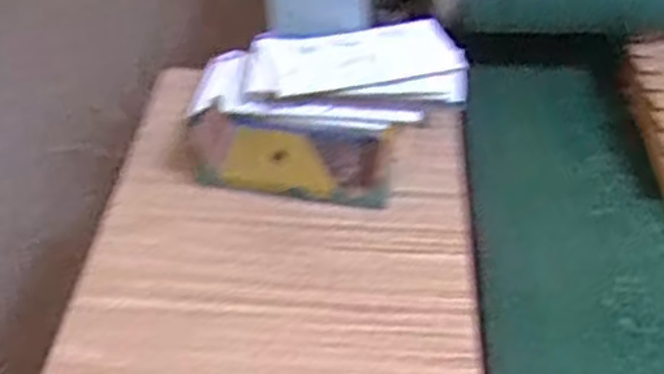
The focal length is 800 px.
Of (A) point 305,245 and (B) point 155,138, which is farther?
(B) point 155,138

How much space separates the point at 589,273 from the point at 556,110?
284 mm

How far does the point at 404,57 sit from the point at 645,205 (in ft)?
1.187

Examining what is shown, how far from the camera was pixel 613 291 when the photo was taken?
911mm

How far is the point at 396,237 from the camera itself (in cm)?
88.8

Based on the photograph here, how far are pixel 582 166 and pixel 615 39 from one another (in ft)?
0.669

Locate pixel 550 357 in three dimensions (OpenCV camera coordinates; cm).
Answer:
(22.9, 17.9, 84.3)

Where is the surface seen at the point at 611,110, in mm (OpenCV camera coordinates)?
(398, -110, 1140)

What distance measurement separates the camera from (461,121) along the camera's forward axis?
106.3 cm

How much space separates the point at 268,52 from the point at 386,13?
0.281m

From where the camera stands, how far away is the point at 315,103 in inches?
39.38

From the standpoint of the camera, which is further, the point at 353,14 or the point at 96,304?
the point at 353,14

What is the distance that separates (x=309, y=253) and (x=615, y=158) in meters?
0.480

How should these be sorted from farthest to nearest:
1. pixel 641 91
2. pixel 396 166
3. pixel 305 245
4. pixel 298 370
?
pixel 641 91
pixel 396 166
pixel 305 245
pixel 298 370

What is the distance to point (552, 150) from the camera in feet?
3.603

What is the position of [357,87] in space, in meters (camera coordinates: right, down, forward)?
(0.032, -0.126, 1.012)

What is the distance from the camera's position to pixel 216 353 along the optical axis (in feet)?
2.592

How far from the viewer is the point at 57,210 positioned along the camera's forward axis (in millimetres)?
2015

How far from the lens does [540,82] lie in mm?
1150

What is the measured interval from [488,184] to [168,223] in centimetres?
42.0

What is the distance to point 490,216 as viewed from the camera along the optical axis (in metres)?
1.019

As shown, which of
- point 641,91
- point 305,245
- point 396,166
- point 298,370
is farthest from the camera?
point 641,91

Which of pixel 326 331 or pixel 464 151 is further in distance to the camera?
pixel 464 151
